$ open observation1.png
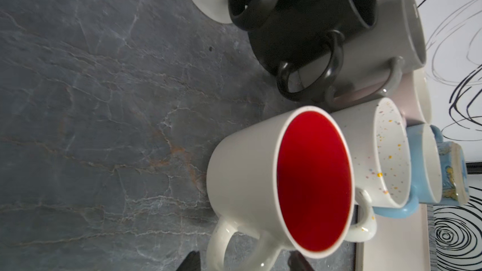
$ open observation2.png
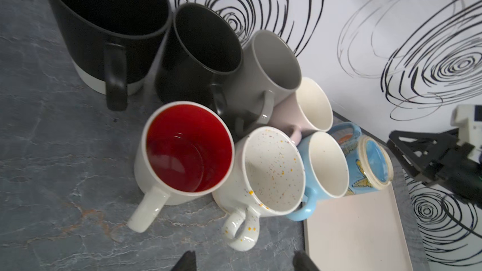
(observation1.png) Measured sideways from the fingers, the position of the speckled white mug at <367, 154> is four inches right.
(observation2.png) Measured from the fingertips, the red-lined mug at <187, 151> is seven inches away.
